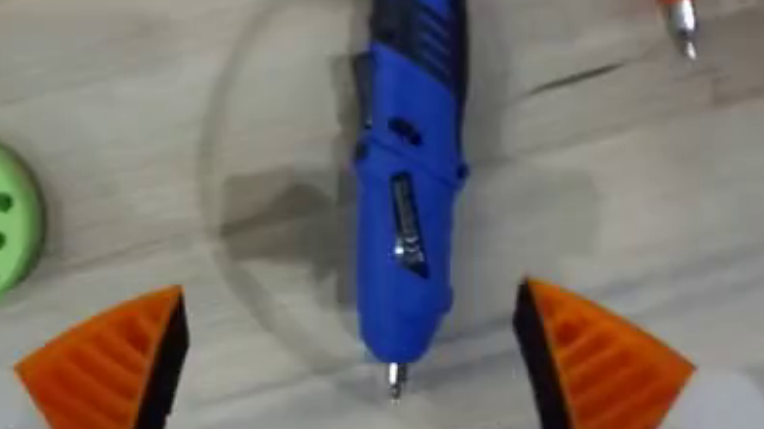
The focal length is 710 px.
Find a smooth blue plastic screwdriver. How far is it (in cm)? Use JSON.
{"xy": [406, 158], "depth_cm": 32.8}
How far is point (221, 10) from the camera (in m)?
0.353
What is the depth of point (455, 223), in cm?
37.9
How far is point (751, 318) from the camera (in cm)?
39.8
